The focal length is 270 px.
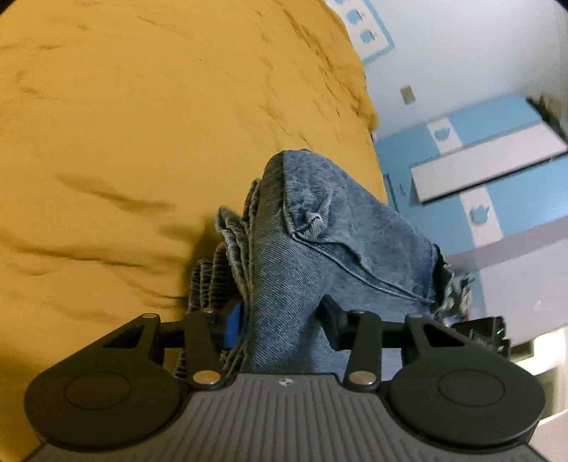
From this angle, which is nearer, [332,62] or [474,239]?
[332,62]

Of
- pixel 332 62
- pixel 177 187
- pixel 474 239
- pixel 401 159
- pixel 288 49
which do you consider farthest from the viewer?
pixel 401 159

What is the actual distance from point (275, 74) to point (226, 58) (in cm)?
17.5

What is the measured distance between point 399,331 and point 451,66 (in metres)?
2.233

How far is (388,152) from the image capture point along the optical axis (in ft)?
6.696

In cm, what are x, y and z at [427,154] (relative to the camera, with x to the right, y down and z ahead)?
(108.3, -62.5, 177.3)

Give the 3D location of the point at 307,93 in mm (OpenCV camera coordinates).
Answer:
(55, -380, 641)

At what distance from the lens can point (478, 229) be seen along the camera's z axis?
4.236ft

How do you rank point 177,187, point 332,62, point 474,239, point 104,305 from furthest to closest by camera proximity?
point 474,239, point 332,62, point 177,187, point 104,305

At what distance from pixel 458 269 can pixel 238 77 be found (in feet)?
5.933

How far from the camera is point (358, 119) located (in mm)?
1090

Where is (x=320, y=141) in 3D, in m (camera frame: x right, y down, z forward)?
(0.079, -0.221, 0.594)

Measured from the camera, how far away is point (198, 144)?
0.857 feet

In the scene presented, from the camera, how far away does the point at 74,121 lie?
14.2 cm

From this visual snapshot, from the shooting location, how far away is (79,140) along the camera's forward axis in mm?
144

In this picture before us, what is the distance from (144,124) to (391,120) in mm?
2216

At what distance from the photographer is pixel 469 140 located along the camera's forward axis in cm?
154.7

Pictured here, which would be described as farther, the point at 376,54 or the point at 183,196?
the point at 376,54

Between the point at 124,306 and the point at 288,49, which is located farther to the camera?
the point at 288,49

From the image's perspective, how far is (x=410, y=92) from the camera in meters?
1.712

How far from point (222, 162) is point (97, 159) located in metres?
0.147

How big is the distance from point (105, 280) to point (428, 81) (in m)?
2.247

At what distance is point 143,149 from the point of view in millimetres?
199
